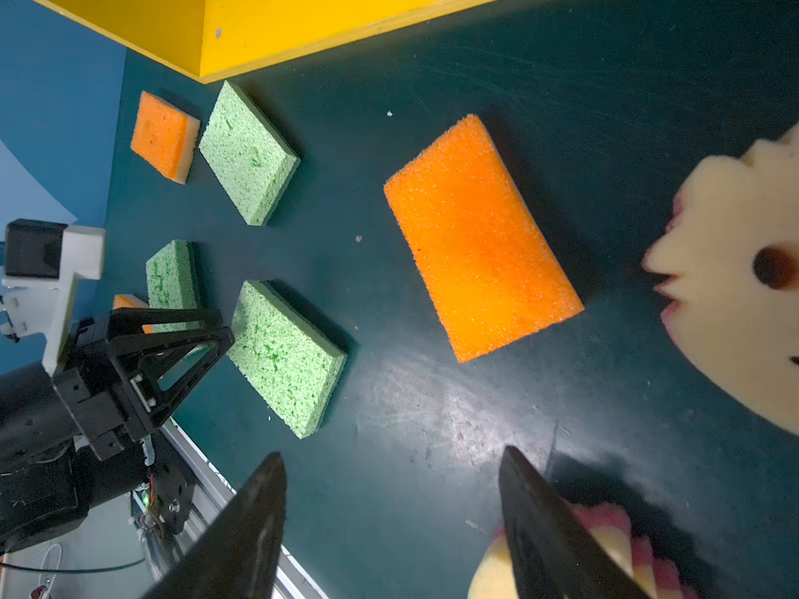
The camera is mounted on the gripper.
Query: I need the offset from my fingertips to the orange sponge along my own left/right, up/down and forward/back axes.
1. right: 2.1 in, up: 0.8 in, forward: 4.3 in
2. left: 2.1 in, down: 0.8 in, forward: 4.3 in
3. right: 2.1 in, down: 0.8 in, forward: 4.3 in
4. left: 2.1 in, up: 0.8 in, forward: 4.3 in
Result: 1.
